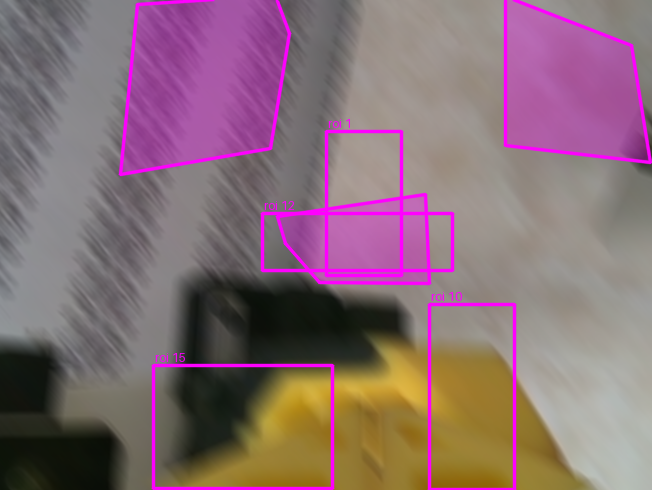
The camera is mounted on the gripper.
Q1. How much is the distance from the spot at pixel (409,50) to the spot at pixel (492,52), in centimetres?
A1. 13.4

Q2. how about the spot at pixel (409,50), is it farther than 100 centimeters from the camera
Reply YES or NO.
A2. NO

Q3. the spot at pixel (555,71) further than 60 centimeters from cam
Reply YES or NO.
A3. NO

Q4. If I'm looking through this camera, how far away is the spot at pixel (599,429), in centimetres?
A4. 39.8

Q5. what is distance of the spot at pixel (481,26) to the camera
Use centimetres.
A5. 56.9

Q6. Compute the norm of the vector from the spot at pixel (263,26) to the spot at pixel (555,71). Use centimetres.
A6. 44.1

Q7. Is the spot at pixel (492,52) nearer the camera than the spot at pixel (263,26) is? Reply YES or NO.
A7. YES

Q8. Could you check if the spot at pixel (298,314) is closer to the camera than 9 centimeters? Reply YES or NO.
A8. NO

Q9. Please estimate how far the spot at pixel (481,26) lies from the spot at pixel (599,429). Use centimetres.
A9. 37.1

